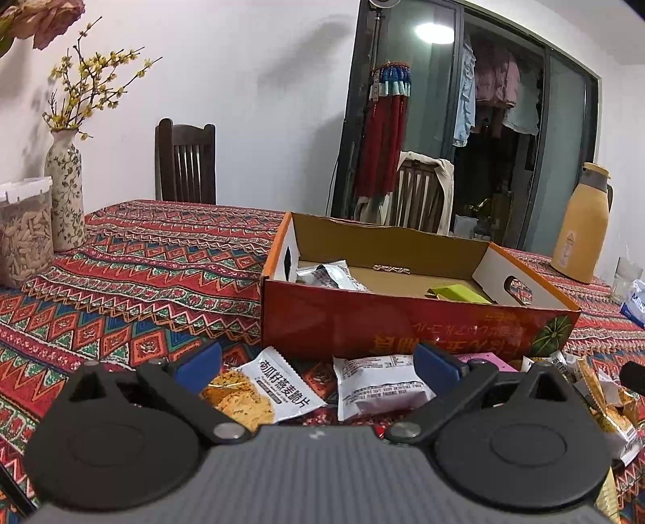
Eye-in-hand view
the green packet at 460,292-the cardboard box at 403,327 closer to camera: The cardboard box.
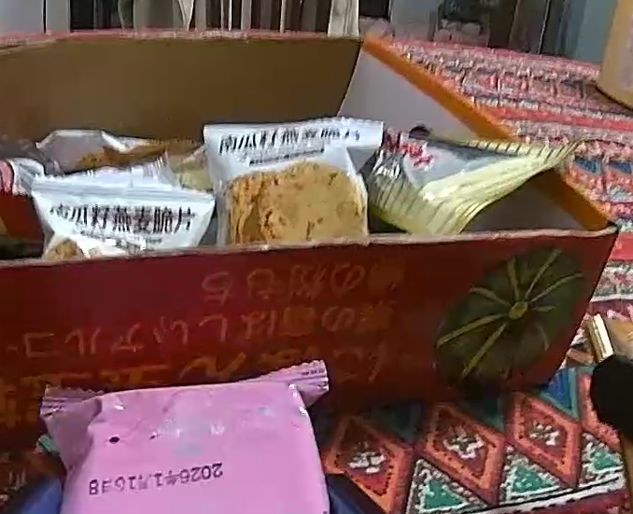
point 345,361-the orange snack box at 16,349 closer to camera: The orange snack box at 16,349.
